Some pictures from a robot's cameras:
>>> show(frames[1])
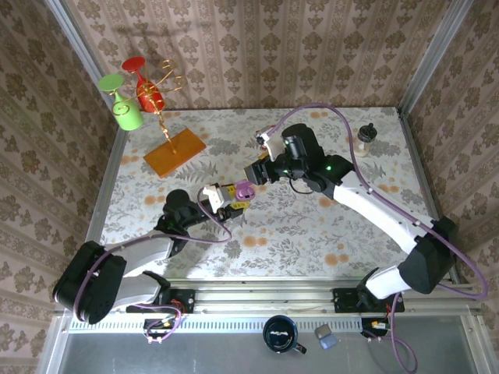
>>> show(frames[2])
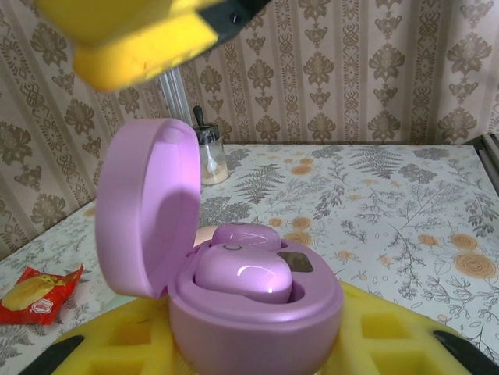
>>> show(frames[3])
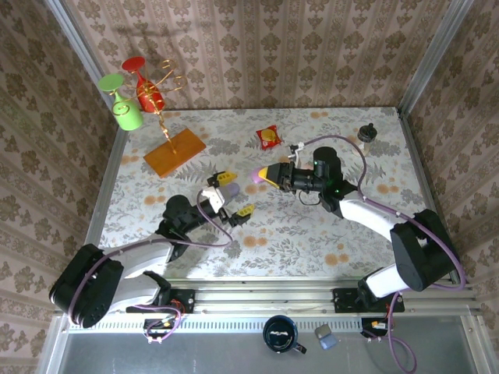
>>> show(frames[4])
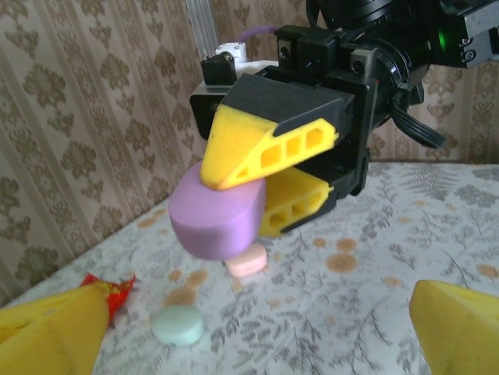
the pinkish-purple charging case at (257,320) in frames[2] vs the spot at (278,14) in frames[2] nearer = The pinkish-purple charging case at (257,320) in frames[2].
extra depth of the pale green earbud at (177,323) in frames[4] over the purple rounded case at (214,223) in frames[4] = 212 millimetres.
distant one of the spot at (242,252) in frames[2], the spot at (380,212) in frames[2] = The spot at (380,212) in frames[2].
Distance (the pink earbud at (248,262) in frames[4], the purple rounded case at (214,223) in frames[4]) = 303 millimetres.
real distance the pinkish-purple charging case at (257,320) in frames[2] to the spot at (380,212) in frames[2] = 432 millimetres.
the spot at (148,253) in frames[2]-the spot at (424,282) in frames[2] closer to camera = The spot at (148,253) in frames[2].
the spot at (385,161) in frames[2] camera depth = 579 millimetres.
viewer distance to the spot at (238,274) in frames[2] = 61 millimetres.
